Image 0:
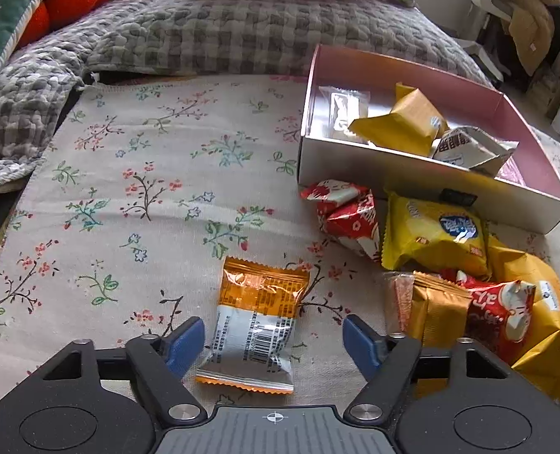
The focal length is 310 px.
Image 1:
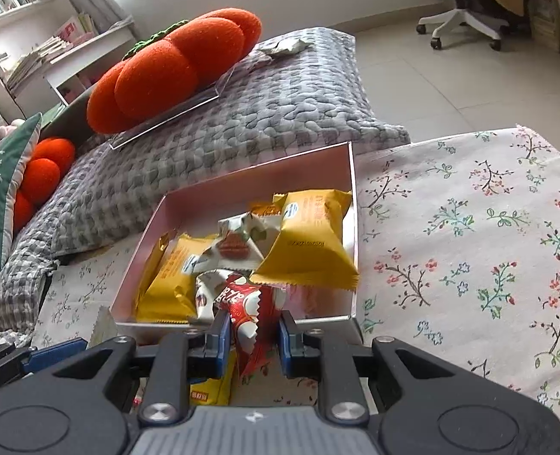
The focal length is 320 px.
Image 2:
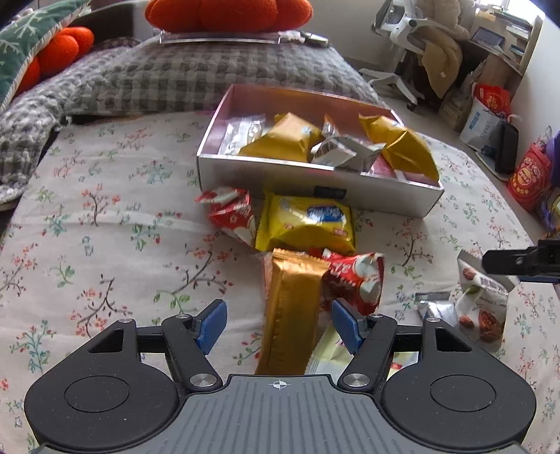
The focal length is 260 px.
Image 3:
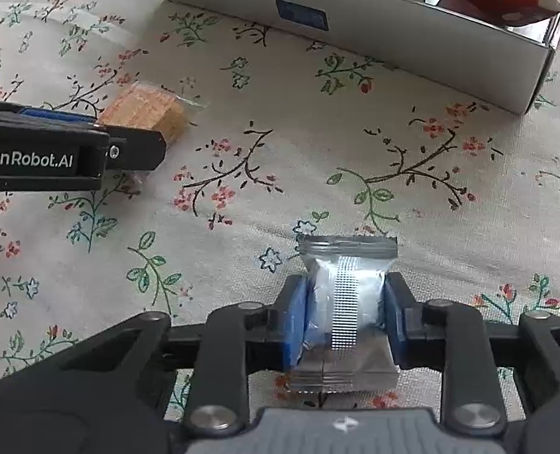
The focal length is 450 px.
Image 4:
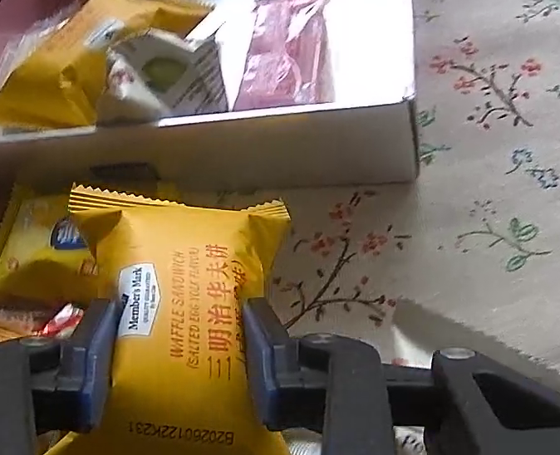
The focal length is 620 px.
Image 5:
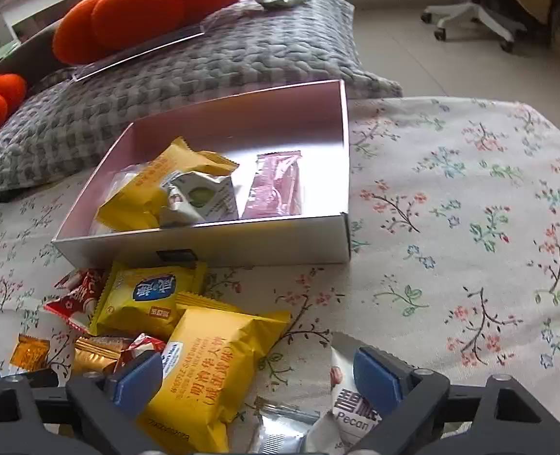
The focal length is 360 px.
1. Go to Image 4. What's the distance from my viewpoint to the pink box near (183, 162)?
255 millimeters.
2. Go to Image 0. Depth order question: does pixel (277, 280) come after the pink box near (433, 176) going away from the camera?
Nope.
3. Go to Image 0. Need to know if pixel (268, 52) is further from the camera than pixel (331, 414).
Yep.
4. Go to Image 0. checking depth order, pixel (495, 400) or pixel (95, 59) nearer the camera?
Pixel (495, 400).
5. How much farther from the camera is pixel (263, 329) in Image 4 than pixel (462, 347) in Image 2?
50 millimeters.
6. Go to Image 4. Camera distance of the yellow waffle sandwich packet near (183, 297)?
138 millimeters.
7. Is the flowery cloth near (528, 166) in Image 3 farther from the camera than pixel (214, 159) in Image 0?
Nope.
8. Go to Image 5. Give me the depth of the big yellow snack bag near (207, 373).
162 millimeters.
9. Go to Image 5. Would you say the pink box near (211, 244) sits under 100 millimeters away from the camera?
Nope.
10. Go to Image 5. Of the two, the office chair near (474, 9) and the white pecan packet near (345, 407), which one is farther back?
The office chair.
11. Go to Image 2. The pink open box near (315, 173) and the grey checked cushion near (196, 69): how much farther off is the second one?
94 millimeters.
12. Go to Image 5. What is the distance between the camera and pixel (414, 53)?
1325 millimeters.
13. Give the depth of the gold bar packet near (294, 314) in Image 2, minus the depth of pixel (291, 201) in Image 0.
-60 millimeters.
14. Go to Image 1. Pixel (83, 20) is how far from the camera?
1507 millimeters.
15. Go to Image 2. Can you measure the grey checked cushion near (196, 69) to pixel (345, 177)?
292 millimeters.
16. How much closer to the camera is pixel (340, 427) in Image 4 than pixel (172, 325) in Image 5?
145 millimeters.
